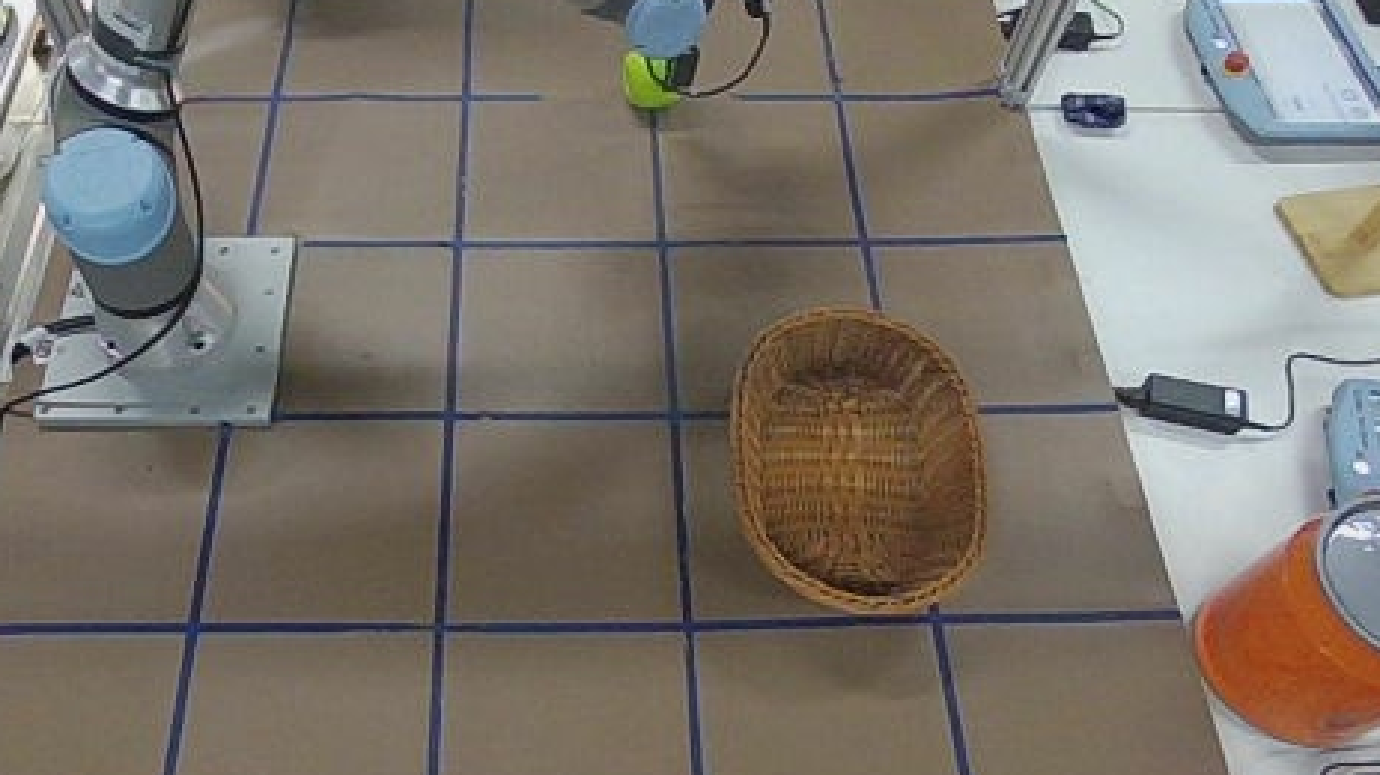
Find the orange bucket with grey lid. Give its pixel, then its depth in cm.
(1342, 621), 92.5 cm
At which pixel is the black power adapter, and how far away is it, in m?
(1205, 406), 1.253 m
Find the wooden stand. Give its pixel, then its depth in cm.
(1369, 239), 136.5 cm
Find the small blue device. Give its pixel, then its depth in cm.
(1083, 108), 149.0 cm
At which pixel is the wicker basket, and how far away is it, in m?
(859, 457), 1.128 m
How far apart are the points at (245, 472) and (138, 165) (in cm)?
31.8
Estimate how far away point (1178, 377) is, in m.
1.274
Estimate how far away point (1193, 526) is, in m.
1.194
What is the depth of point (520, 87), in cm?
143.1
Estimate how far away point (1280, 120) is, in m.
1.451
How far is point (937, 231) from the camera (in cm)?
129.9
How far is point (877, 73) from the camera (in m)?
1.440
